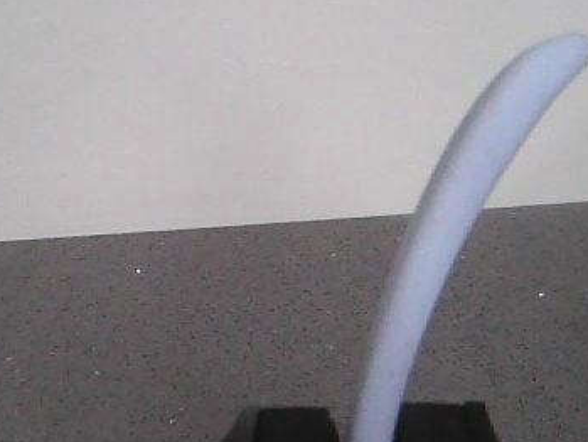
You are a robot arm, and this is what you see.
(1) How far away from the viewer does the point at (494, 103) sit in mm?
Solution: ~101 mm
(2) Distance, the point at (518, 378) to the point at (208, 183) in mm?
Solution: ~282 mm
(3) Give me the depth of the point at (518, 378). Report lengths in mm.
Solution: ~508 mm
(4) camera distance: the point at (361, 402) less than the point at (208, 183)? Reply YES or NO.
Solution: YES
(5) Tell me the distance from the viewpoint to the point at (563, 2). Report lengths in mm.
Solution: ~596 mm
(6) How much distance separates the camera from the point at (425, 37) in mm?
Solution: ~603 mm
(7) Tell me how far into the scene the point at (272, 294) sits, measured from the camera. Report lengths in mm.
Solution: ~594 mm
